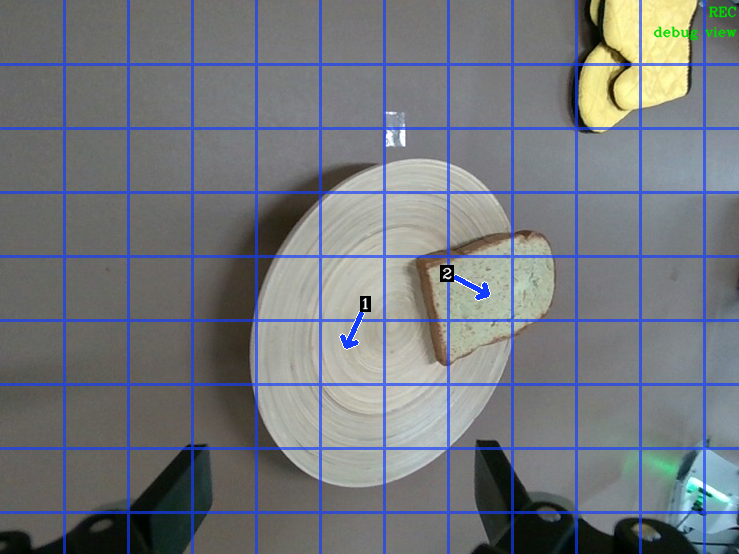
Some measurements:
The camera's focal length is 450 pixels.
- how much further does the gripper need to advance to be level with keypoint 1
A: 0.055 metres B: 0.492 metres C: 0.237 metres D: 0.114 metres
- C
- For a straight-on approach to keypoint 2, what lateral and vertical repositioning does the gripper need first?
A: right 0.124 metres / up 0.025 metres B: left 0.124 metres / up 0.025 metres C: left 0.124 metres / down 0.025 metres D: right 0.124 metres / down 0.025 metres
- A
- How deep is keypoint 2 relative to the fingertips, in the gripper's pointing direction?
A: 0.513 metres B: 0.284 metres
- B
